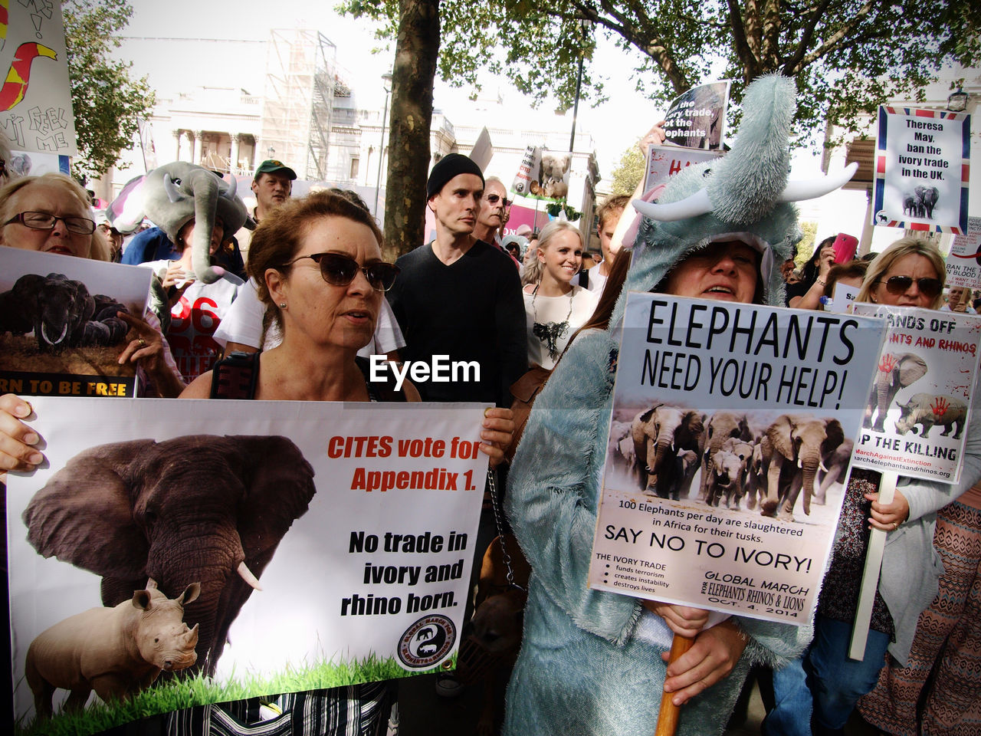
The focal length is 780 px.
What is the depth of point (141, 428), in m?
1.085
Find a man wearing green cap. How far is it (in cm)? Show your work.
Pixel: (270, 186)
Opposite edges: (256, 221), (282, 162)
Apparent size = sqrt((282 - 256)^2 + (221 - 162)^2) = 64 px
Real size: about 23.6 cm
Distance from the camera = focal length * real size / apparent size = 780 * 23.6 / 64 = 287.6 cm
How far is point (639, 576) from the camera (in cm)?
106.2
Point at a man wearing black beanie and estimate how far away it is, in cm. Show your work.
Pixel: (460, 318)
Opposite edges: (452, 153), (456, 691)
Apparent size = sqrt((456 - 452)^2 + (691 - 153)^2) = 538 px
Real size: about 154.0 cm
Distance from the camera = focal length * real size / apparent size = 780 * 154.0 / 538 = 223.3 cm
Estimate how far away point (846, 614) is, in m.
1.694
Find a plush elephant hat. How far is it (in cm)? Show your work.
Pixel: (732, 198)
Opposite edges: (610, 322), (795, 88)
Apparent size = sqrt((795 - 610)^2 + (322 - 88)^2) = 298 px
Real size: about 40.5 cm
Distance from the camera = focal length * real size / apparent size = 780 * 40.5 / 298 = 106.0 cm
